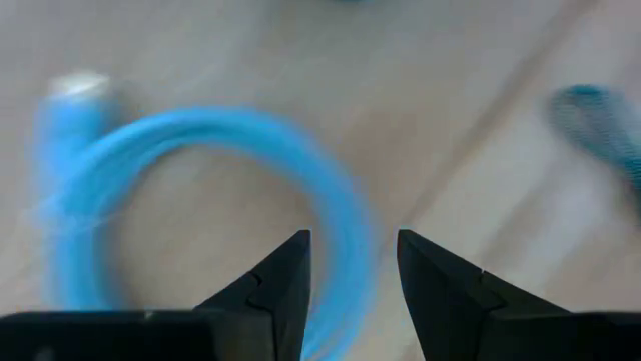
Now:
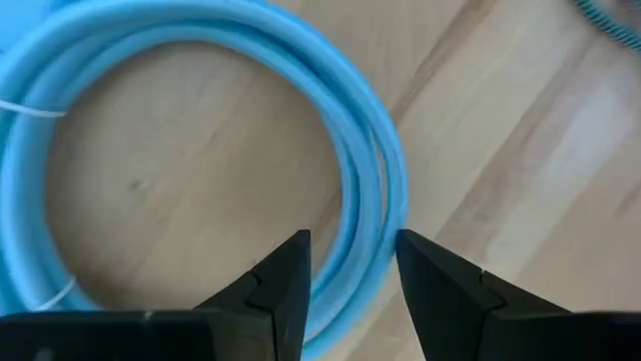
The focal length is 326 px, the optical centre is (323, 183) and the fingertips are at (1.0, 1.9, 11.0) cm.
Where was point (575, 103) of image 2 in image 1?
[557, 197]
